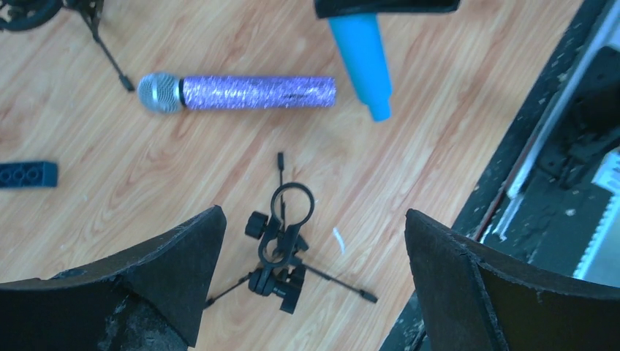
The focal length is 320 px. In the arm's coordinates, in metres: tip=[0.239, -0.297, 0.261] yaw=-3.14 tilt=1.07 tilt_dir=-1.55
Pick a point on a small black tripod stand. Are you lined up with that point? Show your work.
Small black tripod stand: pixel (281, 248)
Spot straight below the gripper: (316, 227)
Error right in the picture ~ -0.039 m
Error up in the picture ~ -0.026 m
Picture right, in the arm's axes = (cos(yaw), sin(yaw)) = (cos(-3.14), sin(-3.14)) = (-1.000, -0.002)
Picture up, in the arm's axes = (-sin(yaw), cos(yaw)) = (0.002, -1.000)
Move = error right * picture right + error up * picture up = -0.039 * (-1.000, -0.002) + (-0.026) * (0.002, -1.000) = (0.039, 0.026) m
Target = tip + move = (0.239, -0.297) + (0.039, 0.026) = (0.278, -0.271) m
Distance to move = sqrt(0.039**2 + 0.026**2) = 0.047 m
Lined up (within 0.02 m)? 0.047 >= 0.02, so no
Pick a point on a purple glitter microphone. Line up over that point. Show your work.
Purple glitter microphone: pixel (248, 92)
Spot straight below the gripper: (316, 227)
Error right in the picture ~ -0.084 m
Error up in the picture ~ 0.158 m
Picture right, in the arm's axes = (cos(yaw), sin(yaw)) = (cos(-3.14), sin(-3.14)) = (-1.000, -0.002)
Picture up, in the arm's axes = (-sin(yaw), cos(yaw)) = (0.002, -1.000)
Move = error right * picture right + error up * picture up = -0.084 * (-1.000, -0.002) + 0.158 * (0.002, -1.000) = (0.084, -0.158) m
Target = tip + move = (0.239, -0.297) + (0.084, -0.158) = (0.323, -0.455) m
Distance to move = sqrt(0.084**2 + (-0.158)**2) = 0.179 m
Lined up already (within 0.02 m)? 0.179 >= 0.02, so no
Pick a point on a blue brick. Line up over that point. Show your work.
Blue brick: pixel (28, 174)
Spot straight below the gripper: (316, 227)
Error right in the picture ~ -0.349 m
Error up in the picture ~ 0.057 m
Picture right, in the arm's axes = (cos(yaw), sin(yaw)) = (cos(-3.14), sin(-3.14)) = (-1.000, -0.002)
Picture up, in the arm's axes = (-sin(yaw), cos(yaw)) = (0.002, -1.000)
Move = error right * picture right + error up * picture up = -0.349 * (-1.000, -0.002) + 0.057 * (0.002, -1.000) = (0.349, -0.056) m
Target = tip + move = (0.239, -0.297) + (0.349, -0.056) = (0.588, -0.353) m
Distance to move = sqrt(0.349**2 + (-0.056)**2) = 0.353 m
Lined up already (within 0.02 m)? 0.353 >= 0.02, so no
